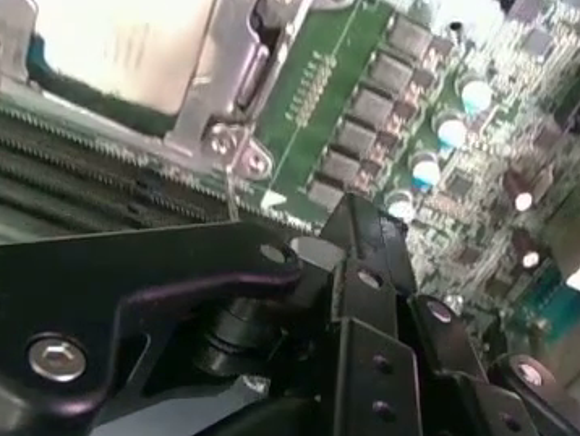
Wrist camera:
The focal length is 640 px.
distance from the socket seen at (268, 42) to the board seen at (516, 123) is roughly 2.9 in
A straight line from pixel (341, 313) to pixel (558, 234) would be 4.6 in long.
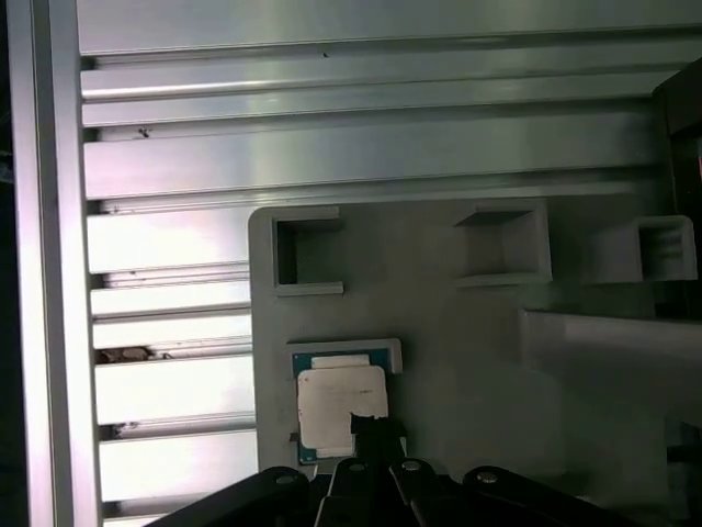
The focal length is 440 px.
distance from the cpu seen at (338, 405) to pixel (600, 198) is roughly 7.0 in
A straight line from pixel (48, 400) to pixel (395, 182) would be 8.5 in long.
